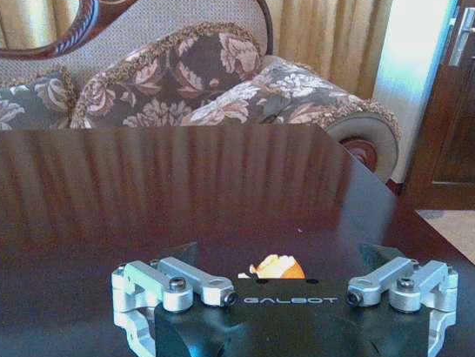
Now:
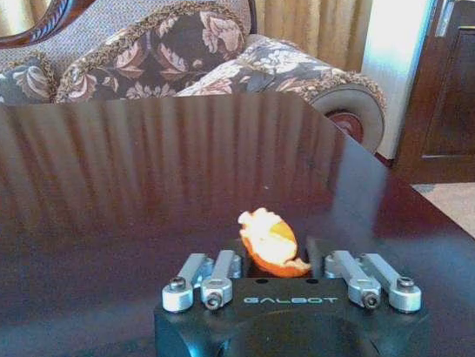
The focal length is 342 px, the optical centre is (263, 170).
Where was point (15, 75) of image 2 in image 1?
[36, 87]
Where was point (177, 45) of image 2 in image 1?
[196, 64]
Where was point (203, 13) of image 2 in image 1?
[222, 34]
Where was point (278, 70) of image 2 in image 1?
[295, 94]
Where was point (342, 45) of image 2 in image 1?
[355, 68]
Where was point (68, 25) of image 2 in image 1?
[90, 40]
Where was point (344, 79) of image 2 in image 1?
[360, 107]
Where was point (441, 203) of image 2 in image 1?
[449, 230]
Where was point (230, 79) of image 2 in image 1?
[246, 101]
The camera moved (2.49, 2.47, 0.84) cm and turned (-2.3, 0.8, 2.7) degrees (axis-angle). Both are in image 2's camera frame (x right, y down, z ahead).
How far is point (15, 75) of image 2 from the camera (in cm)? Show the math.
In image 1: (36, 87)
Lens distortion: small
With the camera's turn undone = (36, 87) rotated by (2.3, -0.8, -2.7) degrees = (23, 83)
Disparity in x = 23 - 15 = 8 px, too small to triangulate
Depth ~ 121.8 cm
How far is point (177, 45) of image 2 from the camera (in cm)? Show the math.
In image 1: (196, 64)
Lens distortion: small
With the camera's turn undone = (196, 64) rotated by (2.3, -0.8, -2.7) degrees = (185, 52)
Disparity in x = 185 - 177 = 8 px, too small to triangulate
Depth ~ 127.1 cm
